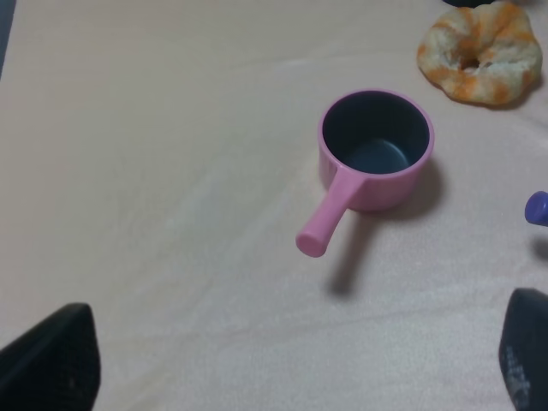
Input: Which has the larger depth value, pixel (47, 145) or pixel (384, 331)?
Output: pixel (47, 145)
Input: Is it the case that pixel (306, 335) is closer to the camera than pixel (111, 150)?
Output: yes
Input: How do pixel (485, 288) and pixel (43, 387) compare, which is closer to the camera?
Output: pixel (43, 387)
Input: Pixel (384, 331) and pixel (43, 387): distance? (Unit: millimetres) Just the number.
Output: 296
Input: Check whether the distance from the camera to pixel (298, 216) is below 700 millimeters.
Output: yes
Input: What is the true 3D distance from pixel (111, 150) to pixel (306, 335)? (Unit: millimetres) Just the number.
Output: 232
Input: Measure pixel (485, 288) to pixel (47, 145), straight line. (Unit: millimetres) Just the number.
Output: 377
